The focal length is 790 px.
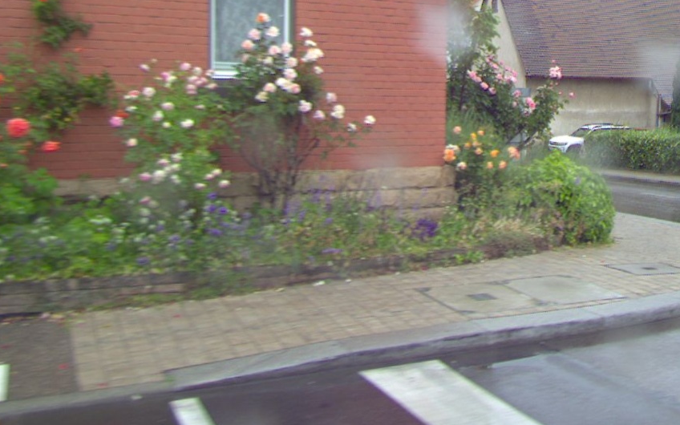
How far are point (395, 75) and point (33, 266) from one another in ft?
13.6

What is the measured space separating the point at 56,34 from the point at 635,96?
36.0m

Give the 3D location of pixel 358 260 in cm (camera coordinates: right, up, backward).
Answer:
(19, -40, -716)

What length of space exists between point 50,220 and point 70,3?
1934 millimetres

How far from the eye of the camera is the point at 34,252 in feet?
21.6

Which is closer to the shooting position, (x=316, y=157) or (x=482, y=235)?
(x=482, y=235)

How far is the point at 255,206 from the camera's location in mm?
7725

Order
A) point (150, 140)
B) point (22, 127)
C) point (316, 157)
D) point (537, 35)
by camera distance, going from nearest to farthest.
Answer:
point (22, 127), point (150, 140), point (316, 157), point (537, 35)

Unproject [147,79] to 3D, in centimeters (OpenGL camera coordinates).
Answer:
(-179, 122, -781)

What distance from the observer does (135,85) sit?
26.0ft

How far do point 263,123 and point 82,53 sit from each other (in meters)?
1.79

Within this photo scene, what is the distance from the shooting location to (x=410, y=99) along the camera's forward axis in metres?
8.89

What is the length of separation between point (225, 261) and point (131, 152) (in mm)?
1141

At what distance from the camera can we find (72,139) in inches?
308

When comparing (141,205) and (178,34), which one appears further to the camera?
(178,34)

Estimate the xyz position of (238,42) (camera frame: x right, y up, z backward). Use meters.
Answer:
(-0.94, 1.54, -7.58)

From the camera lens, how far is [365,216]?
24.3ft

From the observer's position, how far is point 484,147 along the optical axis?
8582 millimetres

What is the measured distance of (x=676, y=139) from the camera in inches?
992

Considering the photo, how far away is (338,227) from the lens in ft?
24.3

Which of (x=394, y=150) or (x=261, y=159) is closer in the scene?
(x=261, y=159)

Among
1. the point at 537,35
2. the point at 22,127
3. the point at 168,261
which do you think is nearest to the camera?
the point at 22,127

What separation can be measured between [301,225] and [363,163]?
1695 millimetres
